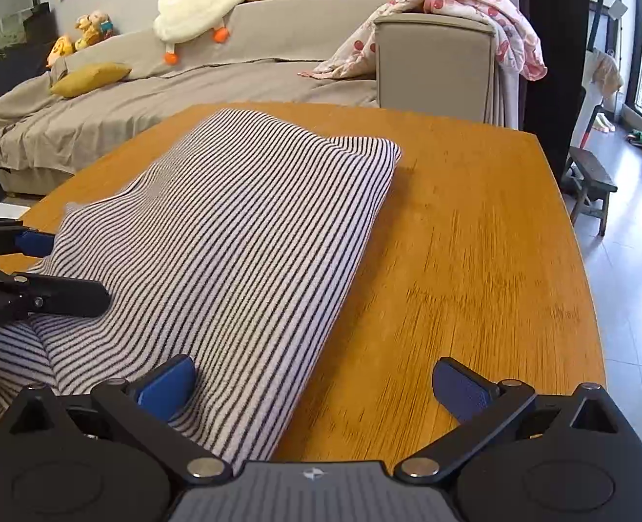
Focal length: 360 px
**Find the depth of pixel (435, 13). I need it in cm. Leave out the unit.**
64.7

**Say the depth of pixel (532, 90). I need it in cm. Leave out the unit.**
98.2

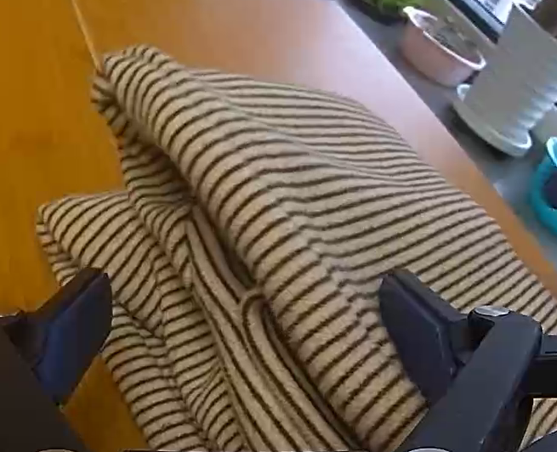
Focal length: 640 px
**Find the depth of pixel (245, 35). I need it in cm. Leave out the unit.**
40.3

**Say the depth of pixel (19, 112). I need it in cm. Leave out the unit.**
24.7

